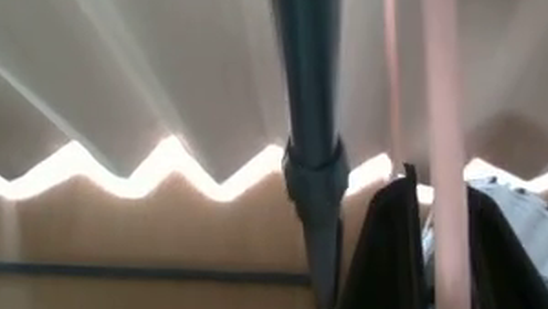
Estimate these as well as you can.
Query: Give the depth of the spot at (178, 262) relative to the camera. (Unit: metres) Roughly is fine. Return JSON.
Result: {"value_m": 1.01}
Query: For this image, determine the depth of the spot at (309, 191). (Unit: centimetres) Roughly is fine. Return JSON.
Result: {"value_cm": 26}
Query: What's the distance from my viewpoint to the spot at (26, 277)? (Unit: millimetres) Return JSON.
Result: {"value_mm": 1024}
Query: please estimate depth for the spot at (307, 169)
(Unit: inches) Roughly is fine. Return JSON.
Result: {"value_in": 10}
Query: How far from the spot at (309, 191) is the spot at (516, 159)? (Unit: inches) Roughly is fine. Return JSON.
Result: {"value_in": 32}
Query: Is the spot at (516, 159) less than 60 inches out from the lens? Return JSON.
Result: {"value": true}
